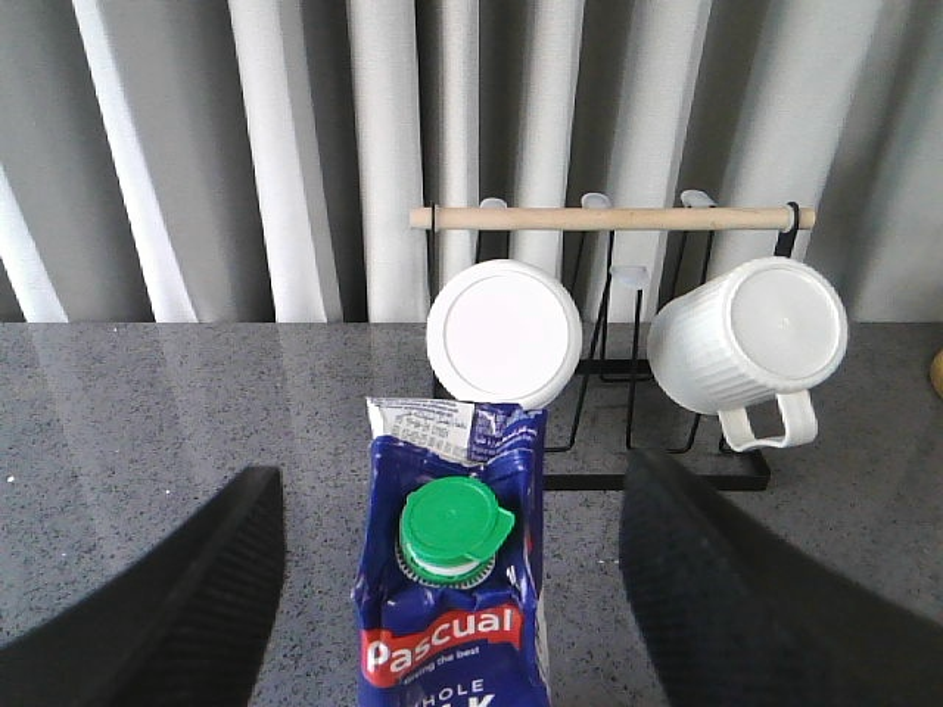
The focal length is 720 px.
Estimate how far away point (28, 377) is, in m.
0.582
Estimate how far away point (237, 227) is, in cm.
62.4
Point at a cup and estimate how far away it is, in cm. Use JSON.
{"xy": [755, 338], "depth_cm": 39.0}
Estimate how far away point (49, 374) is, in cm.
58.6
